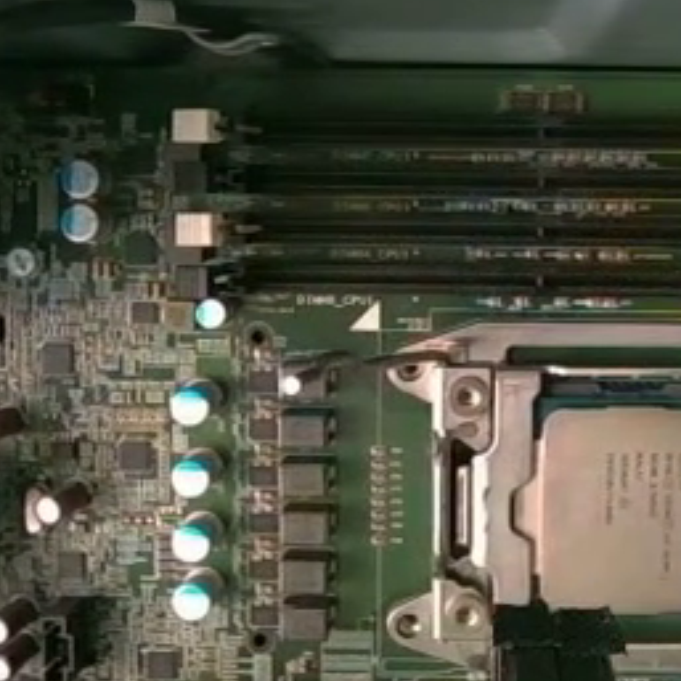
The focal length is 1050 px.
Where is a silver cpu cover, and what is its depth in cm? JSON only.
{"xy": [655, 486], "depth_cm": 21.5}
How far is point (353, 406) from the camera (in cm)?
22.3
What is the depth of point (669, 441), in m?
0.214
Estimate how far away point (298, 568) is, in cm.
21.9
